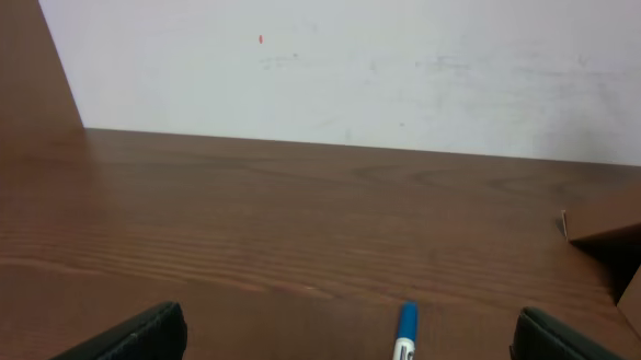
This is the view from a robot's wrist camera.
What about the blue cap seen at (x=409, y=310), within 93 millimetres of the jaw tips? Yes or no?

no

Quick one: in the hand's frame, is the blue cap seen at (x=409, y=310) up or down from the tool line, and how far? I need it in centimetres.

14.9 centimetres down

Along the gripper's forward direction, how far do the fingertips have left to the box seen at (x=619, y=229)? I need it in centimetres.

20.5 centimetres

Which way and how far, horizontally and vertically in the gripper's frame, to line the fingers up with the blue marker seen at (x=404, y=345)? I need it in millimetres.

44 millimetres to the right and 146 millimetres down

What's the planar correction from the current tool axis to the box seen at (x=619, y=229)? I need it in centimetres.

24.8 centimetres to the right and 9.5 centimetres down

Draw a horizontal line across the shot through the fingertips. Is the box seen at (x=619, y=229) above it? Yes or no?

yes

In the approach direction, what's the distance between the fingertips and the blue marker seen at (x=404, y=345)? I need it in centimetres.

12.1 centimetres

